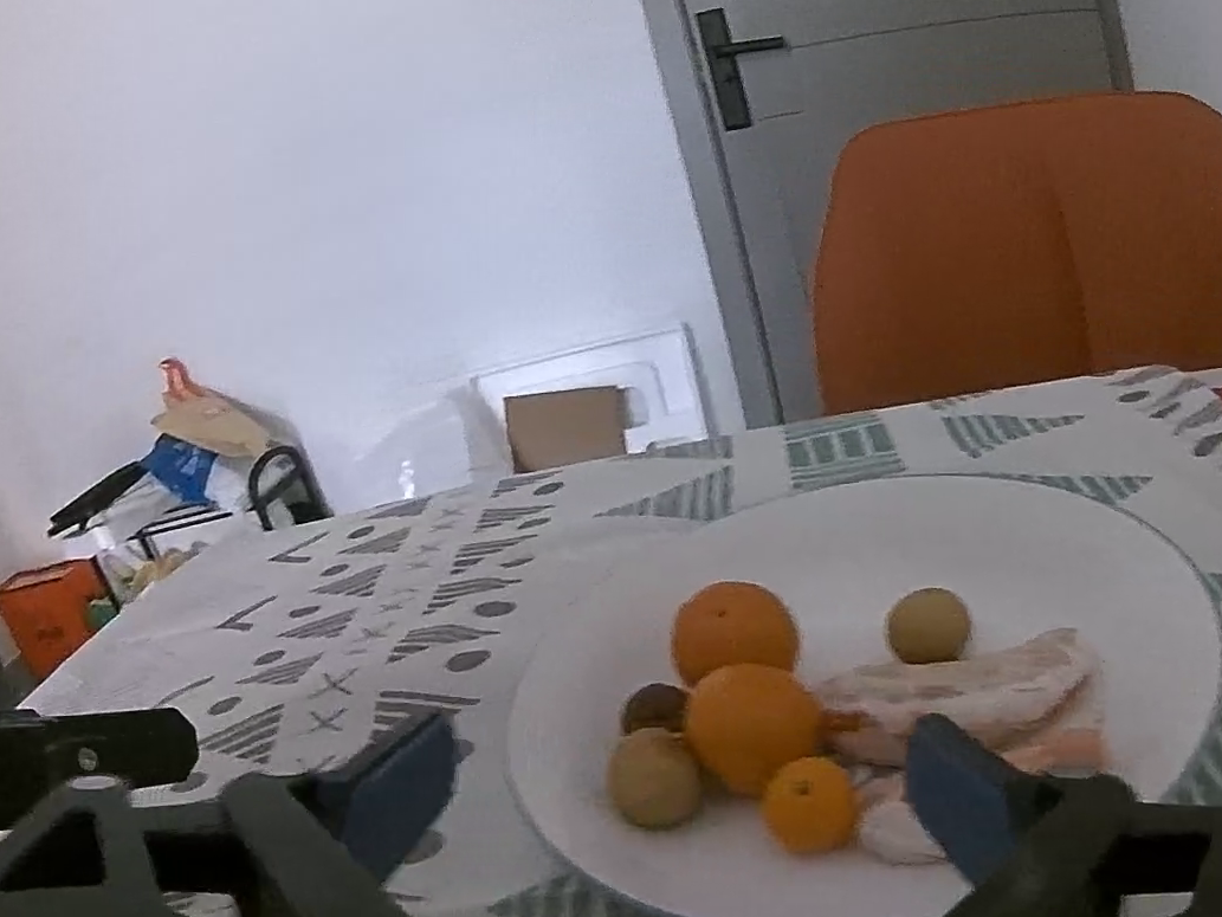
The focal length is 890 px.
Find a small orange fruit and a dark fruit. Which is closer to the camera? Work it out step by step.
Small orange fruit: at (808, 806), depth ≈ 21.3 cm
Dark fruit: at (654, 711), depth ≈ 25.9 cm
Depths: 21.3 < 25.9
Closer: small orange fruit
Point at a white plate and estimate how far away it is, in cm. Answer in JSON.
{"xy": [1125, 560], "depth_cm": 25.0}
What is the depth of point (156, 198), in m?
1.683
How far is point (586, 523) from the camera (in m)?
0.452
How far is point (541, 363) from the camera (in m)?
1.764
